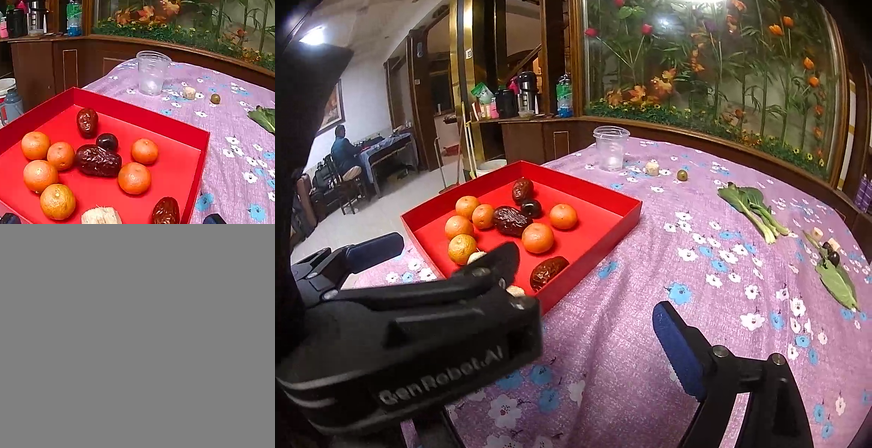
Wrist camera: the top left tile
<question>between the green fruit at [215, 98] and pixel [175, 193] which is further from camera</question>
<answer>green fruit at [215, 98]</answer>
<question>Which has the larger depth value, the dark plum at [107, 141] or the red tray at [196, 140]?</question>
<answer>red tray</answer>
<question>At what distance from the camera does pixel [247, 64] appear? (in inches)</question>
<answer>49.8</answer>
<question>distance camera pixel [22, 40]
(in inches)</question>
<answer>54.5</answer>
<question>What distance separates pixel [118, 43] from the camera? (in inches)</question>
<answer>56.6</answer>
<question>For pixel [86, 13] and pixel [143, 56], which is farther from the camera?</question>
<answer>pixel [86, 13]</answer>
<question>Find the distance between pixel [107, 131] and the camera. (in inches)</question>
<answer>12.5</answer>
